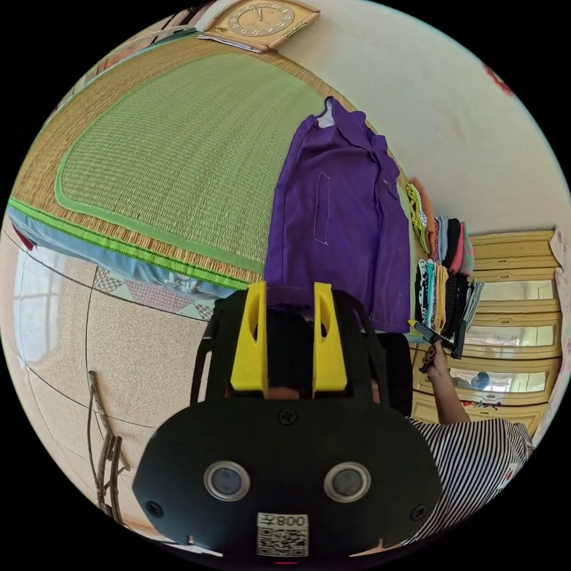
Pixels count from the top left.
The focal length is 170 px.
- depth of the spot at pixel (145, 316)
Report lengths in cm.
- 63.9 cm
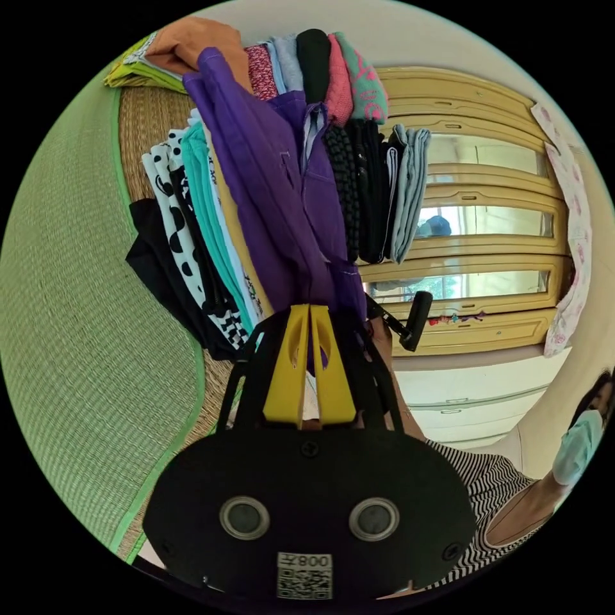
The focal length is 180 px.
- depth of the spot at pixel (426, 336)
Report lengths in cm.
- 104.7 cm
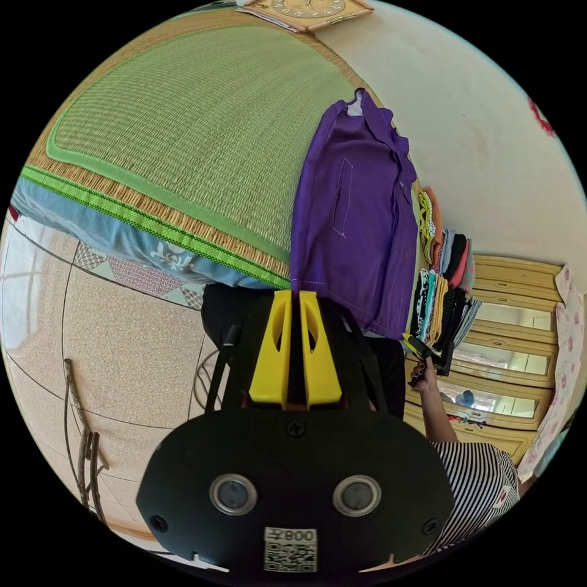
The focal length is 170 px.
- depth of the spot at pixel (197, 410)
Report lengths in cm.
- 78.5 cm
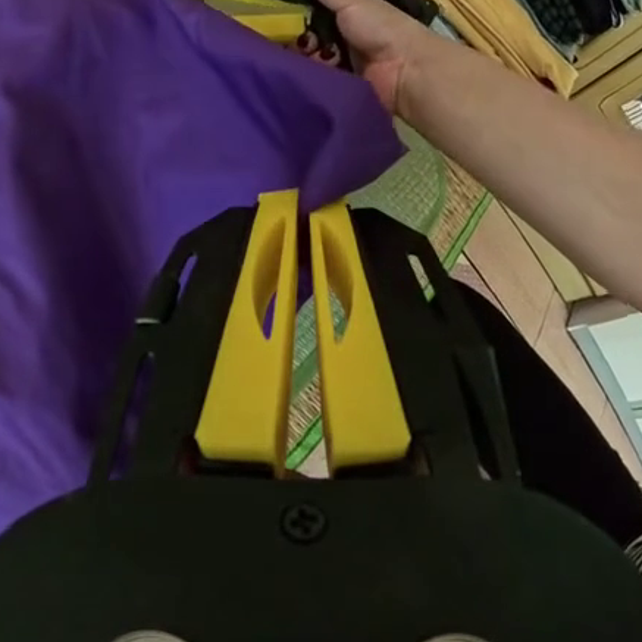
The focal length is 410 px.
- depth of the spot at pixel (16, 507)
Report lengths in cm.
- 20.1 cm
